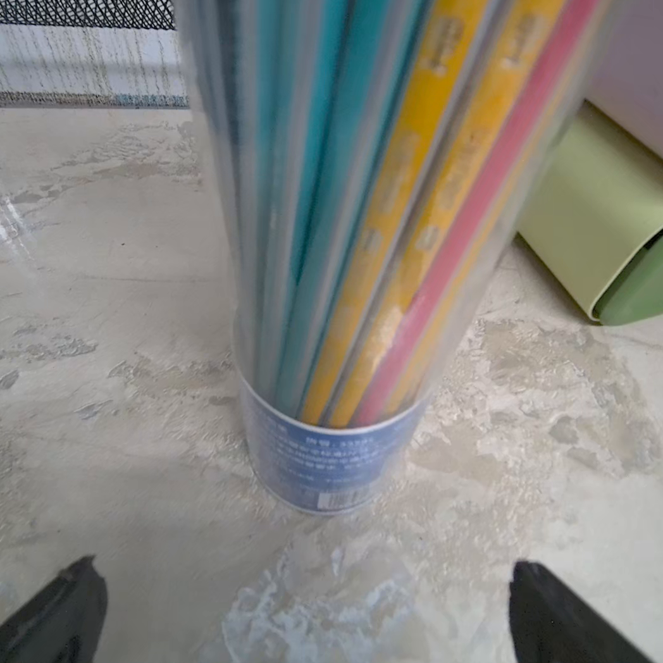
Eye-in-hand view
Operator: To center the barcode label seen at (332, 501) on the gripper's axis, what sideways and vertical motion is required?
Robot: 0.008 metres right, 0.029 metres down
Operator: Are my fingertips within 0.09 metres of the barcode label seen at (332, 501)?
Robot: Yes
